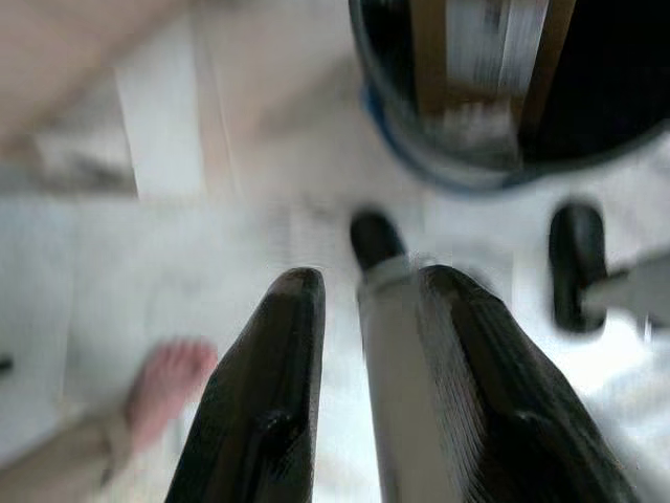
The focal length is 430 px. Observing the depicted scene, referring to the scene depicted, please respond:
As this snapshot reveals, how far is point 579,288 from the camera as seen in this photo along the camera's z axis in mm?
582

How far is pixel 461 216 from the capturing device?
0.61 meters

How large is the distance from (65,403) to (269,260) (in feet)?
1.39

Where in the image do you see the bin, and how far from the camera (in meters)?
(501, 94), 0.477 meters

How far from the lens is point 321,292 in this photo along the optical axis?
0.298ft

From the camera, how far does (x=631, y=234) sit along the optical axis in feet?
1.99

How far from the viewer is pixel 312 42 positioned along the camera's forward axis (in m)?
0.61

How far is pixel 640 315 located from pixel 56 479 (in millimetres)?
670

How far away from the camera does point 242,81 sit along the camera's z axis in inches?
24.64

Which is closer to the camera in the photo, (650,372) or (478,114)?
(478,114)

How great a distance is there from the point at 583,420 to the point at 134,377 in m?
0.74

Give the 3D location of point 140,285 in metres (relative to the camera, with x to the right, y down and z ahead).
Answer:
(-0.309, 0.057, 0.663)

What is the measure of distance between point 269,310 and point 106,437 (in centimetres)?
58.2

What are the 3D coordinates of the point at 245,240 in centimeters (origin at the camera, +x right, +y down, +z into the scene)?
(-14.0, -1.3, 64.1)

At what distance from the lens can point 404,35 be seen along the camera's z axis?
48.2 cm

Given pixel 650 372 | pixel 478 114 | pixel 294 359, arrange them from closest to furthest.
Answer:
pixel 294 359 < pixel 478 114 < pixel 650 372

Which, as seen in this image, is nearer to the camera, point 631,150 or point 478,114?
point 631,150

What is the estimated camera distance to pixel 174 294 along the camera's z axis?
2.161 ft
